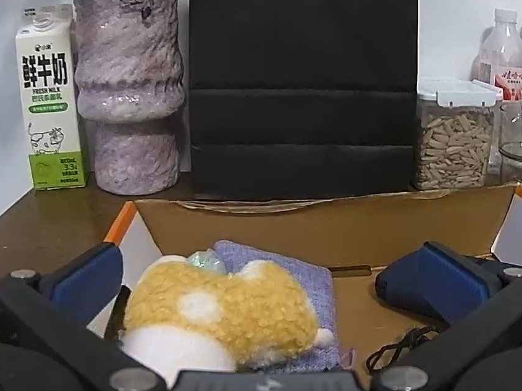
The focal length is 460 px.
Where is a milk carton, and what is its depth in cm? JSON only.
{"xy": [45, 57], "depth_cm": 51.8}
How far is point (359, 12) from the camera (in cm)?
48.8
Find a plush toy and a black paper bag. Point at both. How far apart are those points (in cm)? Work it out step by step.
Plush toy: pixel (189, 319), depth ≈ 20.4 cm
Black paper bag: pixel (303, 23), depth ≈ 49.6 cm
Difference in the image plane ≈ 22.0 cm
Depth difference = 49.6 − 20.4 = 29.2 cm
Straight-line distance = √(difference in the image plane² + depth difference²) = √(22.0² + 29.2²) = 36.6 cm
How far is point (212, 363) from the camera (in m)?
0.187
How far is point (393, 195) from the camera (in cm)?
36.0
